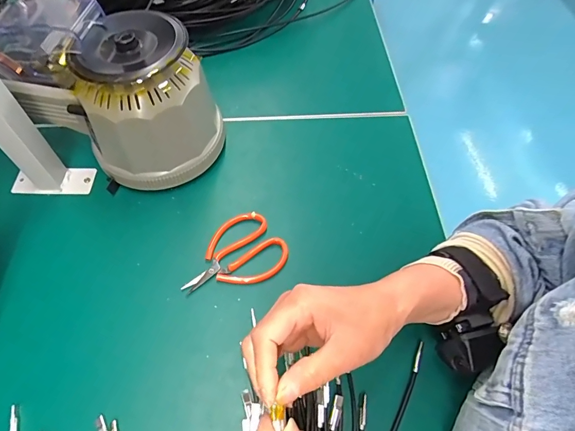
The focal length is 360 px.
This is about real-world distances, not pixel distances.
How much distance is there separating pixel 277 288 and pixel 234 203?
11.6cm

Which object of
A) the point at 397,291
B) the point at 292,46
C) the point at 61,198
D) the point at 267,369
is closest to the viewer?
the point at 267,369

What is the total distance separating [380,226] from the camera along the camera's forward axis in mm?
419

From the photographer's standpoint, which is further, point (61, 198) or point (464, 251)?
point (61, 198)

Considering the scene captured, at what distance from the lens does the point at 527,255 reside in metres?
0.33

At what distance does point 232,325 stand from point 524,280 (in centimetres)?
25.9

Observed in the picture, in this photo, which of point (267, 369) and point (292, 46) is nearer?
point (267, 369)

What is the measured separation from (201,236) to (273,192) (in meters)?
0.10

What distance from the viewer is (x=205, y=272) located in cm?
37.6

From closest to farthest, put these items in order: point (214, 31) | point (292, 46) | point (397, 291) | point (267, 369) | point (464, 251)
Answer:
point (267, 369), point (397, 291), point (464, 251), point (214, 31), point (292, 46)

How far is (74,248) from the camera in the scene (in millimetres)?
389

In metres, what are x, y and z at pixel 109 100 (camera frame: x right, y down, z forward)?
(-0.174, -0.113, 0.340)

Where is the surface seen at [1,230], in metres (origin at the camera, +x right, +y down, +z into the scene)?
(-0.330, 0.018, 0.388)

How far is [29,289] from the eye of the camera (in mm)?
364

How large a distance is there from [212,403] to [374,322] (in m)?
0.17

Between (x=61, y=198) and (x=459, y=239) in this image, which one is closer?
(x=459, y=239)

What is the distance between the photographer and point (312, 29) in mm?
650

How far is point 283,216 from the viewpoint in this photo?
41.8 centimetres

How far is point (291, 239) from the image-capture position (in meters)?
0.40

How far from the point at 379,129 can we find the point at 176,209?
282 millimetres

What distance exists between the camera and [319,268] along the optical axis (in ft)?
1.30

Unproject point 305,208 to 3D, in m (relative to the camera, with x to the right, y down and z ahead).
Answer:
(0.019, -0.008, 0.428)

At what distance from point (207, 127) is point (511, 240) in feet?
1.06
